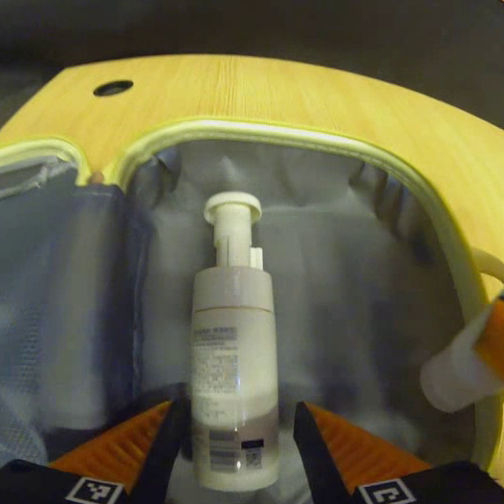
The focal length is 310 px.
is the white pump bottle at pixel x=233, y=339 thinner than 2.3 centimeters across
no
